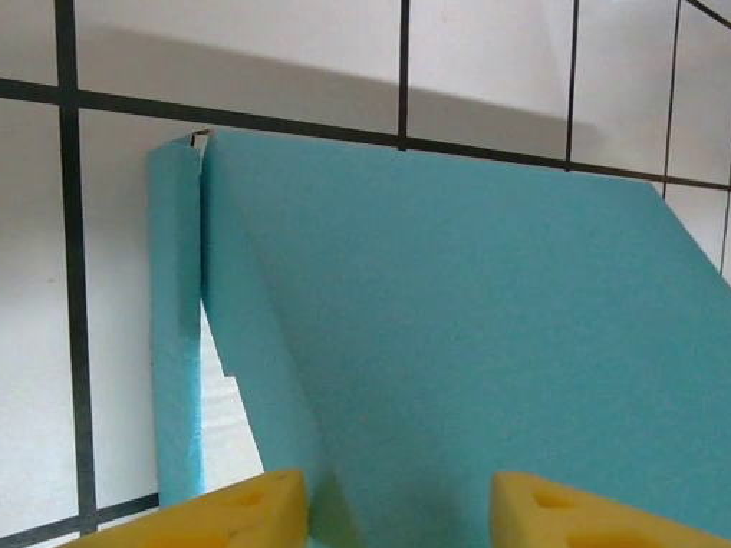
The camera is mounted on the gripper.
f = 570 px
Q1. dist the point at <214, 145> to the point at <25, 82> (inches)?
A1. ~1.6 inches

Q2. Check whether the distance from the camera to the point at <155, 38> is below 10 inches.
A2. yes

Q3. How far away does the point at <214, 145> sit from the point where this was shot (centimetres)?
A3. ~13.3 centimetres

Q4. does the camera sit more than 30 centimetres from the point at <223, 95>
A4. no

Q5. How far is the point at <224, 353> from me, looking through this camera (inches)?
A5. ~5.5 inches

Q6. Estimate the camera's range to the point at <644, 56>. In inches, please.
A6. ~11.2 inches

